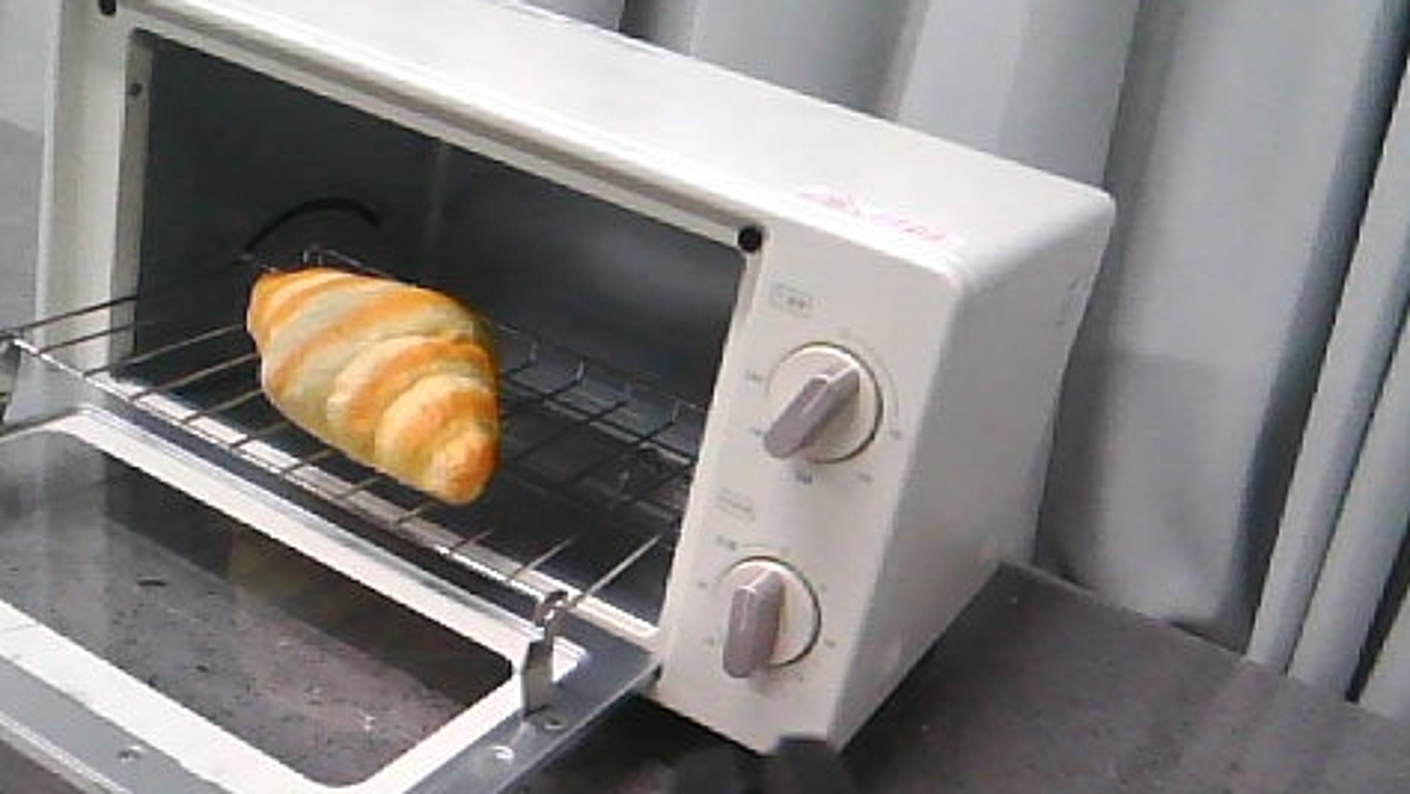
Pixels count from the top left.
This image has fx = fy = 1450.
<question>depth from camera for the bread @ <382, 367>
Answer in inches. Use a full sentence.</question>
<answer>The camera is separated from the bread @ <382, 367> by 19.4 inches.</answer>
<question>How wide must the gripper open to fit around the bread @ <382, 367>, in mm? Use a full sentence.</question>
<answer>The real width of the bread @ <382, 367> is roughly 63 millimetres.</answer>
